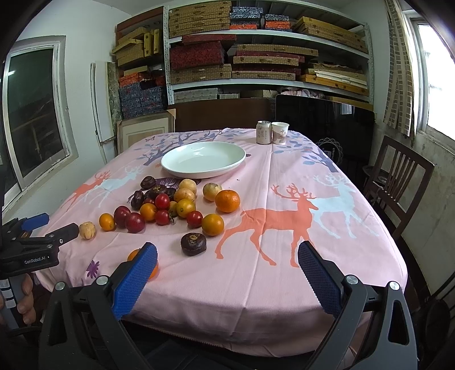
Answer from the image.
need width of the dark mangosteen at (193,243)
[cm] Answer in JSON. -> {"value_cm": 4.0}
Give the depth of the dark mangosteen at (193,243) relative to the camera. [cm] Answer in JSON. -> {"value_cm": 24.8}
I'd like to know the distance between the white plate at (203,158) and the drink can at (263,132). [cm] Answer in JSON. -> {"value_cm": 27.4}
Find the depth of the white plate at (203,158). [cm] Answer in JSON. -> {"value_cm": 56.1}
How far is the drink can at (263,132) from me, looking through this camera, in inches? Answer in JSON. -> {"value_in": 26.0}
